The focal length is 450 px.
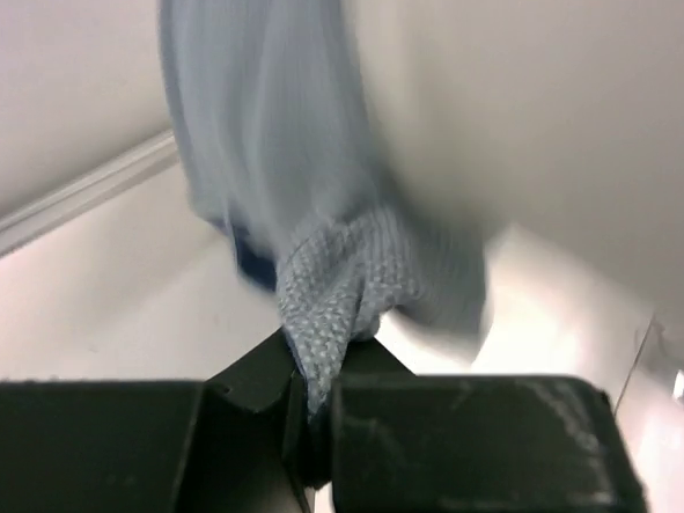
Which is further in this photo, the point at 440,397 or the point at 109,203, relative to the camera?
the point at 109,203

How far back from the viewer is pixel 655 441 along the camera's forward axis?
61.6cm

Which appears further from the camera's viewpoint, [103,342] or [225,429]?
[103,342]

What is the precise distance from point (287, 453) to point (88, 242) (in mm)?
575

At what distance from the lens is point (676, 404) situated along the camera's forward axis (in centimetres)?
65.5

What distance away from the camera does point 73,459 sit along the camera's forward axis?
0.032m

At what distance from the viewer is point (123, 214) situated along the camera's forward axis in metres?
0.578

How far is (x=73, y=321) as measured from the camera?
1.641 feet

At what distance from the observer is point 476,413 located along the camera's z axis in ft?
0.109

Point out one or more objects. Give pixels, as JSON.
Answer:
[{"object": "pillow", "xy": [527, 110]}]

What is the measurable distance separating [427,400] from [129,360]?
1.735 ft

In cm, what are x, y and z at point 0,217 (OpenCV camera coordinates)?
(-41.1, -4.7, 53.9)

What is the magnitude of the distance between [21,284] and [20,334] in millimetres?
60

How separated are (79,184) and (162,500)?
2.151ft

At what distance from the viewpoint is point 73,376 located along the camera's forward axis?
0.472 metres

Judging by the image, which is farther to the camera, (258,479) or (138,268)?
(138,268)

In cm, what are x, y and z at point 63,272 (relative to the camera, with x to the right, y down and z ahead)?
(-32.5, 1.9, 52.4)

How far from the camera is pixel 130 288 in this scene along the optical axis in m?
0.533
